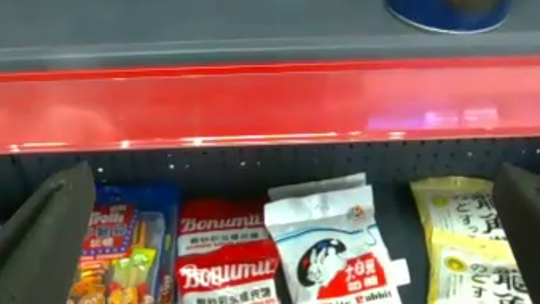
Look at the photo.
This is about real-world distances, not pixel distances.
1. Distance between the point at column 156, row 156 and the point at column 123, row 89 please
45.0 cm
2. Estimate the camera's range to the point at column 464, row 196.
72.2 cm
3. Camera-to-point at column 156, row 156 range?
69.7 cm
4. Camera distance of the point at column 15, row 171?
69.6 cm
